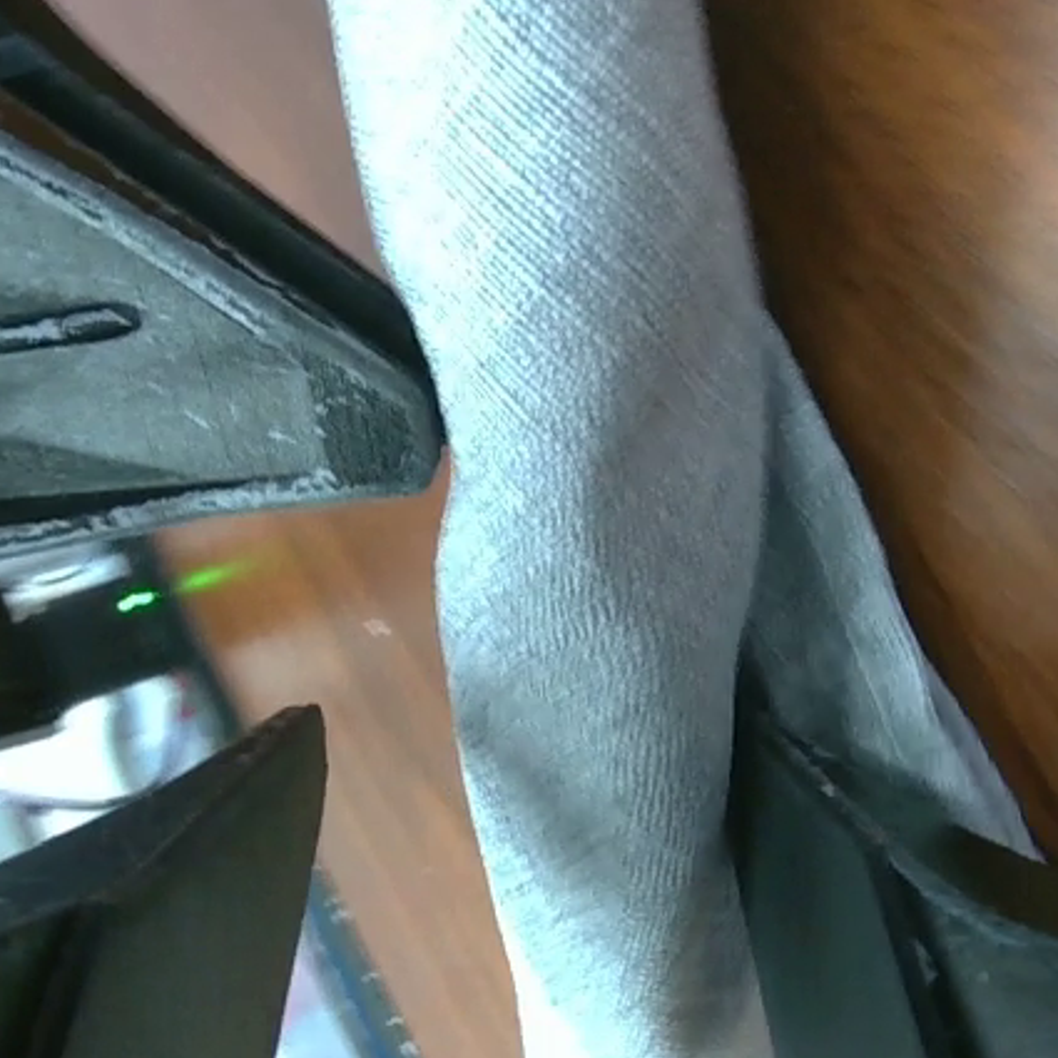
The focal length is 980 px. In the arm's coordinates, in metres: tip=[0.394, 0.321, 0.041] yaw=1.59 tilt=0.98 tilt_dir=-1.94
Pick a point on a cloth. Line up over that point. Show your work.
Cloth: pixel (541, 140)
Going straight down, the gripper lands at: (658, 658)
Gap right in the image ≈ 0.016 m, ignoring height (the point only appears left of the landing spot because of the viewpoint)
Gap up in the image ≈ 0.083 m
Image right, in the arm's axes = (cos(yaw), sin(yaw)) = (cos(1.59), sin(1.59)) = (-0.019, 1.000)
Image up, in the arm's axes = (-sin(yaw), cos(yaw)) = (-1.000, -0.019)
Move = gap right × image right + gap up × image up = 0.016 × (-0.019, 1.000) + 0.083 × (-1.000, -0.019) = (-0.083, 0.014) m
Goal = tip + move = (0.394, 0.321) + (-0.083, 0.014) = (0.311, 0.335) m
Length of the move = √((-0.083)² + 0.014²) = 0.084 m
Lined up before the move (within 0.02 m)? 0.084 ≥ 0.02, so no
